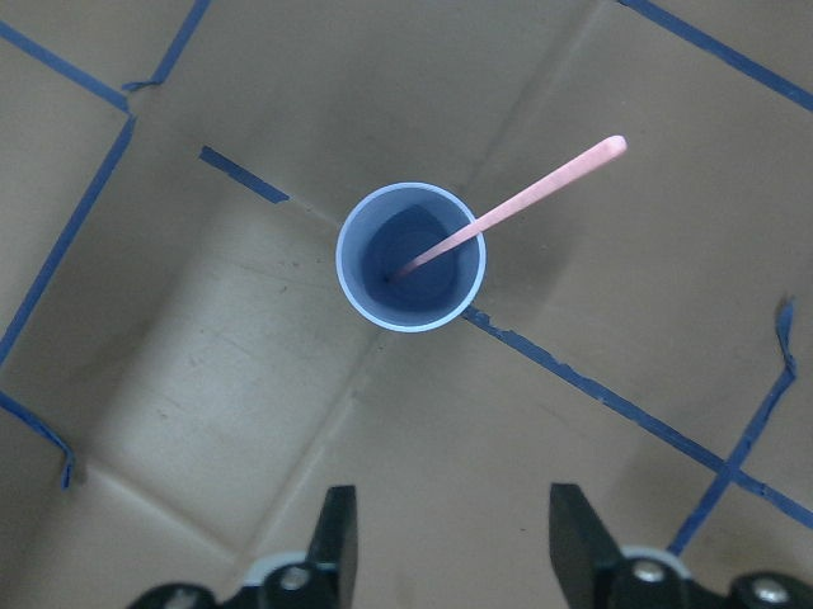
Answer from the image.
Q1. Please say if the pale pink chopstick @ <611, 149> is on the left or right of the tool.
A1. Right.

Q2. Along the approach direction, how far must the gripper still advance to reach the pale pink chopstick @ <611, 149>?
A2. 5.7 centimetres or so.

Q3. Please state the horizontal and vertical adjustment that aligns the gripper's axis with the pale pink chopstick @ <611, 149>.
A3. It's 5.9 centimetres to the right and 10.9 centimetres up.

